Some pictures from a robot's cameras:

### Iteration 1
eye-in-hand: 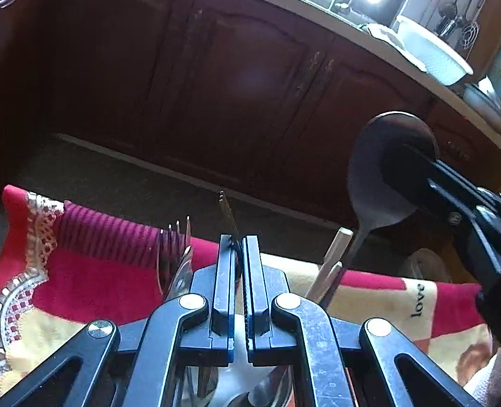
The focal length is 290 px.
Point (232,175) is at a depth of 1.09 m.
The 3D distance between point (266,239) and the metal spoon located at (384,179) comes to 1.00 m.
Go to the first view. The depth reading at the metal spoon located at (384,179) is 0.11 m.
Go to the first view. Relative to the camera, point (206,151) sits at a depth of 1.02 m.

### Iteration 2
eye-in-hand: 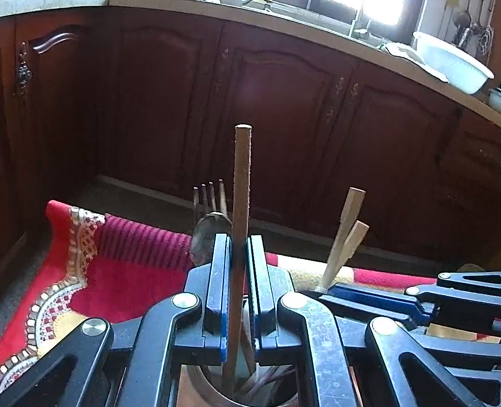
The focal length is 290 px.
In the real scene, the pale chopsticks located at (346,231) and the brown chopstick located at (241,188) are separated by 0.08 m, point to point.
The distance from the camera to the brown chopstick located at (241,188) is 0.12 m.
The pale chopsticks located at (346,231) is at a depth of 0.17 m.
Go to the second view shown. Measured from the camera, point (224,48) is 0.78 m away.
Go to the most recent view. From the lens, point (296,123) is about 0.90 m away.
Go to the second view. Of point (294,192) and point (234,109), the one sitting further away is point (294,192).
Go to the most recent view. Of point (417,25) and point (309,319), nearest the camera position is point (309,319).
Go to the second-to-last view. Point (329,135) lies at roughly 0.95 m from the camera.
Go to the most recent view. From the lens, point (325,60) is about 0.76 m away.
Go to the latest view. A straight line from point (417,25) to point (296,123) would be 0.95 m long.
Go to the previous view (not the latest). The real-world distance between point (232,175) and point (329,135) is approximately 0.38 m.
